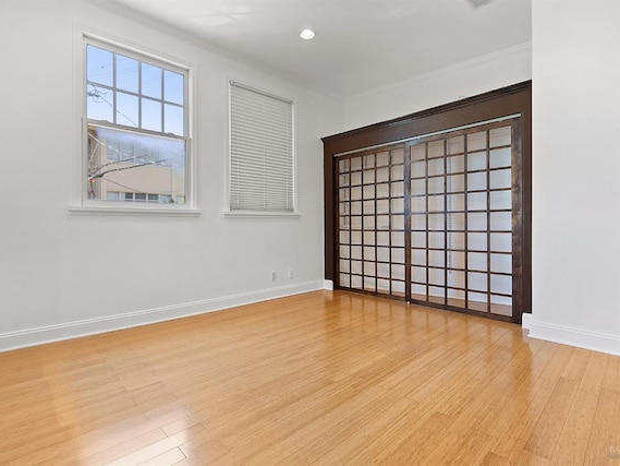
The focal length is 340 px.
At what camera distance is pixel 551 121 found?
2.92 m

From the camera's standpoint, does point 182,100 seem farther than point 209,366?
Yes

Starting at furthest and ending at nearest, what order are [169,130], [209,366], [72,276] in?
[169,130] → [72,276] → [209,366]

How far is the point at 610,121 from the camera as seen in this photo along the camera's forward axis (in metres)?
2.64

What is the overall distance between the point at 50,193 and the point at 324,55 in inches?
129

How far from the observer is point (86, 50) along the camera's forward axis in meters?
3.06

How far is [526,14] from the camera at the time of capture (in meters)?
3.41

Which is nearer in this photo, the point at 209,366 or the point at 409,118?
the point at 209,366

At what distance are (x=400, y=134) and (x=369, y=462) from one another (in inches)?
147

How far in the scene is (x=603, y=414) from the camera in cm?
180

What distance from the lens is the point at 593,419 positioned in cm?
175

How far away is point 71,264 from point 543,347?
3988 millimetres

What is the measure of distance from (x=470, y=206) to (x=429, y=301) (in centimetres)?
122

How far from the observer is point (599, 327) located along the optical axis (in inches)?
107

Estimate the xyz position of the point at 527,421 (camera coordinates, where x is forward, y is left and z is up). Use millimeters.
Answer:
(1715, -1064, -922)

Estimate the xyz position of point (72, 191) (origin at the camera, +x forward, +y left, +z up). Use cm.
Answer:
(295, 210, 37)

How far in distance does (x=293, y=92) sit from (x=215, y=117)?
1.39 metres

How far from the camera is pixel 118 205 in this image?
3.25m

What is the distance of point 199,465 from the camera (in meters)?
1.39

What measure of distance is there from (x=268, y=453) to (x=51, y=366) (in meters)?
1.88

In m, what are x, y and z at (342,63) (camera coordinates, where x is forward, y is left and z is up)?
(4.43, -0.42, 2.17)

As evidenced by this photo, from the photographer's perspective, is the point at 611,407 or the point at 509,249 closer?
the point at 611,407

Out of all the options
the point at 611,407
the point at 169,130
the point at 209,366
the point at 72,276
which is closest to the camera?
the point at 611,407
